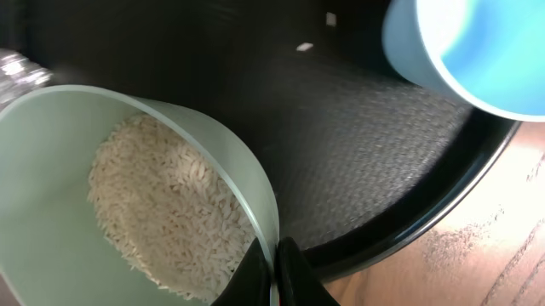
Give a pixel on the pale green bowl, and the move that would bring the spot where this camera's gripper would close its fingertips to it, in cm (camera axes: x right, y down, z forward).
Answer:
(47, 161), offset (-8.9, -3.0, 1.3)

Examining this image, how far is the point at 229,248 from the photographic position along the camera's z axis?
11.0 centimetres

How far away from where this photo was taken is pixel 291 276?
0.213ft

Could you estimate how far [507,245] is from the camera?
160 millimetres

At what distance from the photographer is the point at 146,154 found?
112mm

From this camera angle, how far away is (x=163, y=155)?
0.362ft

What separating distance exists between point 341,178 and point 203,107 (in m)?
0.102

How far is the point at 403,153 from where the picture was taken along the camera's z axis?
0.536 ft

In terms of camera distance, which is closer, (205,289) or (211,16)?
(205,289)

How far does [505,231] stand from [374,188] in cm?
7.9

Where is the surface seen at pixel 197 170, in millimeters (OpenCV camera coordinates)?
(-30, 7, 107)

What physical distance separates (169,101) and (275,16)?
0.091 m

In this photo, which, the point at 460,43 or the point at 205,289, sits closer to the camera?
the point at 205,289

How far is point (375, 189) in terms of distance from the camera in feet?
0.554

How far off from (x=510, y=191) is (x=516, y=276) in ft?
0.168

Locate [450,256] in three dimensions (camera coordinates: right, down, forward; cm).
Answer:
(10.8, 6.3, 16.7)

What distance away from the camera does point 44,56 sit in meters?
0.211

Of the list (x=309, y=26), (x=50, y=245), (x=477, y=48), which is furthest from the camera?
(x=309, y=26)
